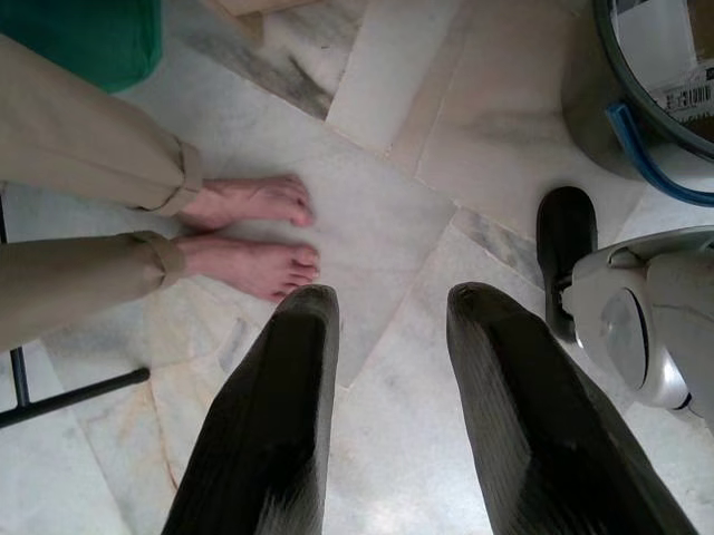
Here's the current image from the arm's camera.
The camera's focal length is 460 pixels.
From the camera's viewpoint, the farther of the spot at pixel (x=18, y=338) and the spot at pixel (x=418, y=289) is the spot at pixel (x=418, y=289).
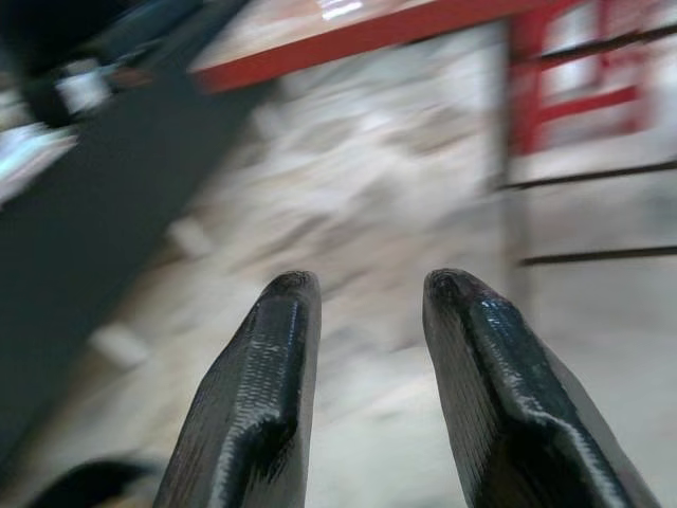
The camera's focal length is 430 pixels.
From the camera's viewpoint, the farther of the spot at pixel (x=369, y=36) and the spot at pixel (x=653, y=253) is the spot at pixel (x=653, y=253).
